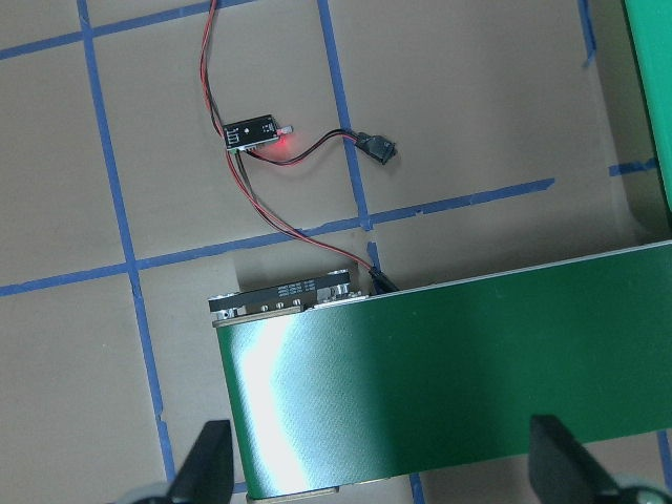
(1) If I'm looking through this camera, how far away is the spot at pixel <246, 116> in inches? Round it. Just the number.
Solution: 19
(2) What's the distance to the spot at pixel <314, 449> from the camera position in inches? Round it. Just the number.
Solution: 16
(3) how far apart the spot at pixel <524, 126> and the spot at pixel <35, 301>
Measure in inches. Round it. Just the number.
Solution: 21
(4) How far from the camera would you say the spot at pixel <35, 301> is in inches? Round it. Just the number.
Solution: 20
(5) what depth is the spot at pixel <524, 126> at
Measure in inches. Round it. Just the number.
Solution: 19
(6) For this image, determine the depth of the spot at pixel <219, 33>. Measure in inches. Round it. Just the number.
Solution: 19
